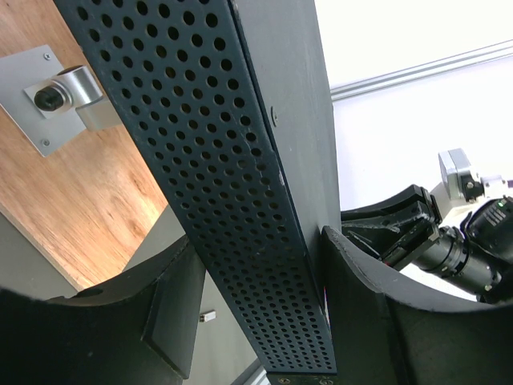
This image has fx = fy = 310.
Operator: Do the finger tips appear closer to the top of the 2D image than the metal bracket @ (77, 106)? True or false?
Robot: False.
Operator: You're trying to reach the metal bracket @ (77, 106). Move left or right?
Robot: left
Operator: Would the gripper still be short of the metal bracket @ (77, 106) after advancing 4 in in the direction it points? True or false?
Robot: True.
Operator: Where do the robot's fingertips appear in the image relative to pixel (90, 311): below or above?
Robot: Above.
